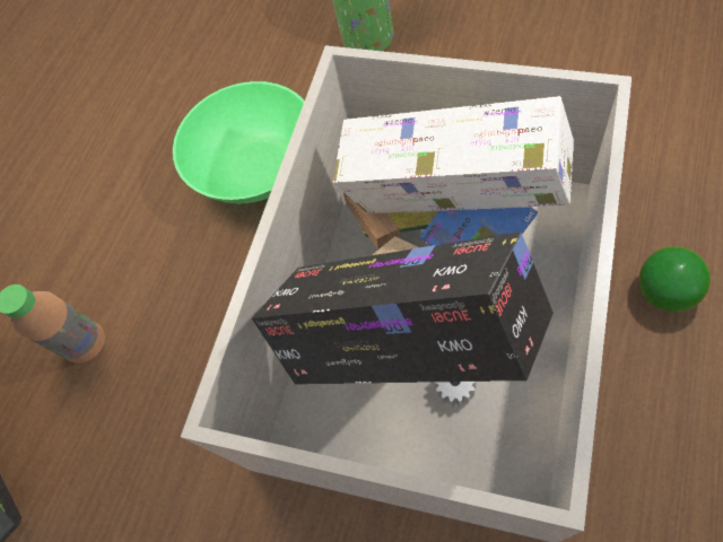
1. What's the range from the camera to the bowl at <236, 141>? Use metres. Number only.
0.823
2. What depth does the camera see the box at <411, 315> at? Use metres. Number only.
0.409
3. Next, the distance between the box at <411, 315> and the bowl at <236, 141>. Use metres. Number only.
0.496
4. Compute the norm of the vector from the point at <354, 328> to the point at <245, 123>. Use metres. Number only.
0.464
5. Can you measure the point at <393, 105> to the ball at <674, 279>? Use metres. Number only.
0.339
